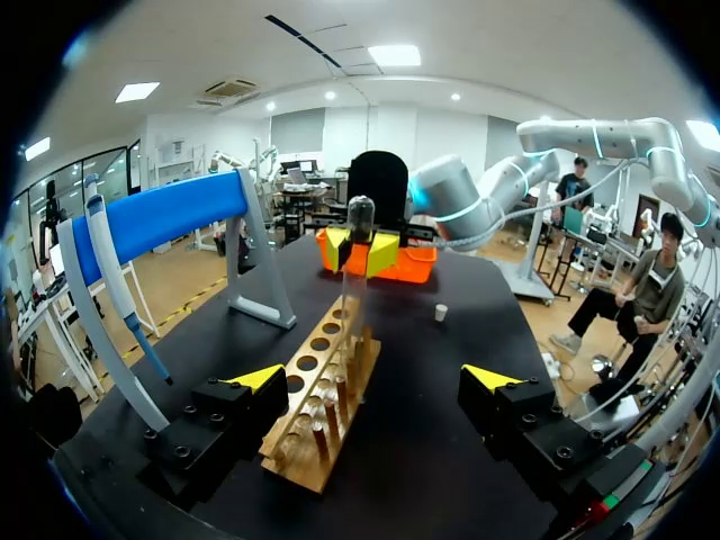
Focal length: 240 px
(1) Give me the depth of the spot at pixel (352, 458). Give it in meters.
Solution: ~0.21m.
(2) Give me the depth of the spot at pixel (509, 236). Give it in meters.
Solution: ~4.09m.
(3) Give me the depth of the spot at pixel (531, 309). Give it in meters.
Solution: ~1.83m.
